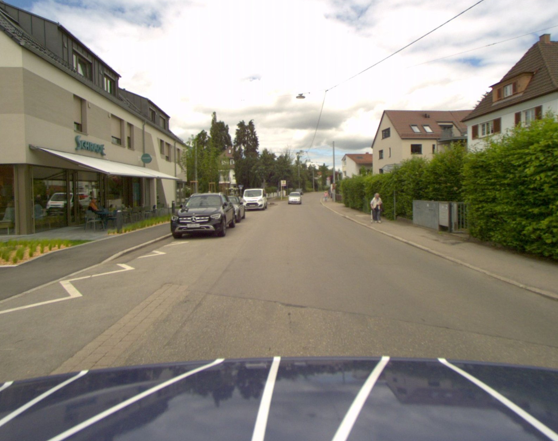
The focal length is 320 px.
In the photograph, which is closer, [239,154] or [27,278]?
[27,278]

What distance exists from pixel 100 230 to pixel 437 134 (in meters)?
41.8

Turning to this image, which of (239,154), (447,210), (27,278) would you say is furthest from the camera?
(239,154)

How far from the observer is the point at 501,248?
843 centimetres

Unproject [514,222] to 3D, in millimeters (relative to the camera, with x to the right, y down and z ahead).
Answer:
(5821, 39, 8015)

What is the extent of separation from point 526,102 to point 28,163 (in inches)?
1182

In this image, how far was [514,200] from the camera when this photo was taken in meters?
7.64

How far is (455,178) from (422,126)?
35582 mm

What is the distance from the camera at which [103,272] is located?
7.47 m

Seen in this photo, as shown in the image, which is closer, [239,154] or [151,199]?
[151,199]

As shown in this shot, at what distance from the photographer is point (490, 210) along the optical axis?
894 cm

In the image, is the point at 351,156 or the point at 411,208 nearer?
the point at 411,208

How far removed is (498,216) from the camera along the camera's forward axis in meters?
8.09

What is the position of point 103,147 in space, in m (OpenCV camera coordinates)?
(-9.64, -4.04, 17.37)

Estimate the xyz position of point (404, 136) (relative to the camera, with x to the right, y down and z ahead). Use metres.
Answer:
(16.37, -11.00, 41.37)

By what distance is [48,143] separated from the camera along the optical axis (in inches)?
502

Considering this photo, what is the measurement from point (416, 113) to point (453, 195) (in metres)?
38.7

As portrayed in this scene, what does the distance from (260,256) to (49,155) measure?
9.32m

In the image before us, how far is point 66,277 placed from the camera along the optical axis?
273 inches

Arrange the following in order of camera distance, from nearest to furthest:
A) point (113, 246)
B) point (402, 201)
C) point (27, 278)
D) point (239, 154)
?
point (27, 278) < point (113, 246) < point (402, 201) < point (239, 154)

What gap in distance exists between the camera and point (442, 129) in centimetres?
4311

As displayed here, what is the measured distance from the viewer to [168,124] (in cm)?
3354

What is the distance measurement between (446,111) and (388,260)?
46.8 metres
